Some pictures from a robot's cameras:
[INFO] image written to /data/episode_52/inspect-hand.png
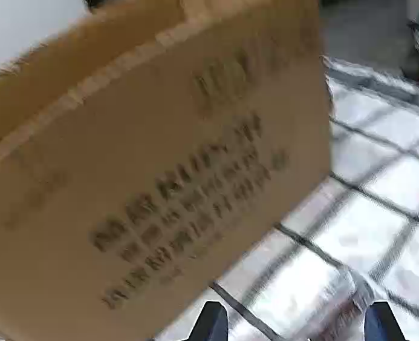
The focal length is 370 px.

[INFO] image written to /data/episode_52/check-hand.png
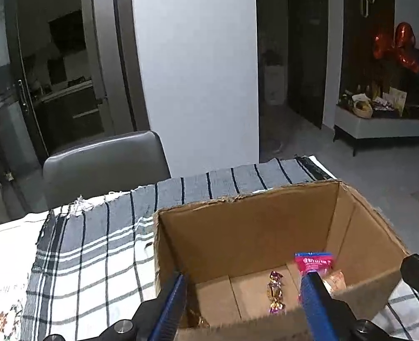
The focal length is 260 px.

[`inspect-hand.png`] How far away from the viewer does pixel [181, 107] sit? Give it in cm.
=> I'd estimate 16.1 centimetres.
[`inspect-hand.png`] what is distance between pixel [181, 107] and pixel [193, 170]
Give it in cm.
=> They're about 3.4 centimetres apart.
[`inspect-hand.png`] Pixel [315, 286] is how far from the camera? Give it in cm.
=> Roughly 21.2 centimetres.
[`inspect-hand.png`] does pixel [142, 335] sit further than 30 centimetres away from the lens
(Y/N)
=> N.
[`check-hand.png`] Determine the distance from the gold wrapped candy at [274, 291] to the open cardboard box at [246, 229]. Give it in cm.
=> Around 9.7 centimetres, point to point.
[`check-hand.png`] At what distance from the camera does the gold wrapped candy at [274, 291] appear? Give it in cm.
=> It's about 31.0 centimetres away.
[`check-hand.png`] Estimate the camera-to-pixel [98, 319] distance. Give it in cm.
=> It's about 31.8 centimetres away.
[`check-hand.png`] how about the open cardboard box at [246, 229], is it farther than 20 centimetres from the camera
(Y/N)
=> Y.
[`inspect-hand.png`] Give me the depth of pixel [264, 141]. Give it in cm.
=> Roughly 20.5 centimetres.
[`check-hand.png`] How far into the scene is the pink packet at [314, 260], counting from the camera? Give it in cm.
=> Somewhere near 31.8 centimetres.
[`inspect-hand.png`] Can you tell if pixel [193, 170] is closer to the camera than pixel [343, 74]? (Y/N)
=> Y.
